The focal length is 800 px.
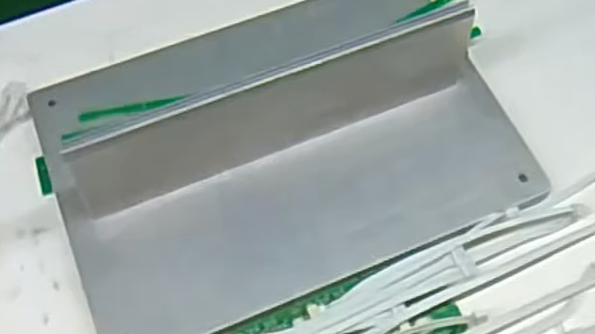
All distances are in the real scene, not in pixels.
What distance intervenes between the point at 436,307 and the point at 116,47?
0.200 metres

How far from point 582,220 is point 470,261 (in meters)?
0.060

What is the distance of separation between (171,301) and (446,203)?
0.123 meters

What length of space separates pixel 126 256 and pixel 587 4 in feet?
0.864

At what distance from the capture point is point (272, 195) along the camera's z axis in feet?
1.135

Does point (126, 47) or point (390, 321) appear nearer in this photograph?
point (390, 321)

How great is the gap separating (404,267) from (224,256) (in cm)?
7.5

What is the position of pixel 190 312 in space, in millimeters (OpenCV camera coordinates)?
(-43, 58, 325)

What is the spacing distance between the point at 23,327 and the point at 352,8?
210 millimetres

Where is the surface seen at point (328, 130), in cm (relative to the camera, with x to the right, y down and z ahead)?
(1.4, -1.7, 35.9)

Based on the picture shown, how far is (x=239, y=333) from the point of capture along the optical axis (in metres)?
0.324

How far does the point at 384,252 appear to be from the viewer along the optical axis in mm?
336

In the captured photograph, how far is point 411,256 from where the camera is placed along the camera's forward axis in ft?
1.092

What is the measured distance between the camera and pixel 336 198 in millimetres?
346

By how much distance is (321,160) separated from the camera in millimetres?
352

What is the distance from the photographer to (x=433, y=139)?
35.9 cm

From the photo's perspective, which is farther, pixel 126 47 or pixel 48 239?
pixel 126 47

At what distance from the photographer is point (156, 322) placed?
0.324m

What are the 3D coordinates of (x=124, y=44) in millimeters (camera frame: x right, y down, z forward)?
(-86, -61, 396)

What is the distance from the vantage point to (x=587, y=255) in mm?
342

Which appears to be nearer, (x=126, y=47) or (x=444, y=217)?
(x=444, y=217)
